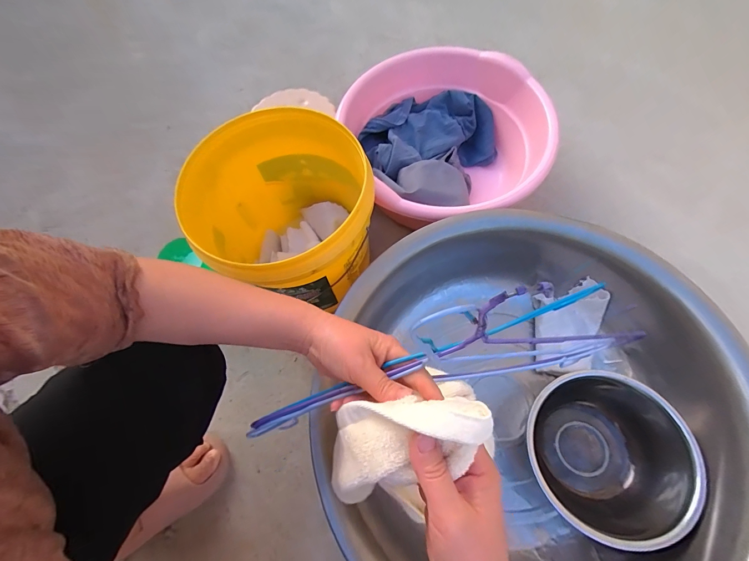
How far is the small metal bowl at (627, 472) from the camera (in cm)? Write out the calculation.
Edges: (614, 372), (615, 549)
True size ≈ 25.5 cm
Size in the image = √((615 - 614)² + (549 - 372)²) = 177 px
Focal length ≈ 340 px
Depth = focal length · true size / size in the image = 340 · 25.5 / 177 = 49.0 cm
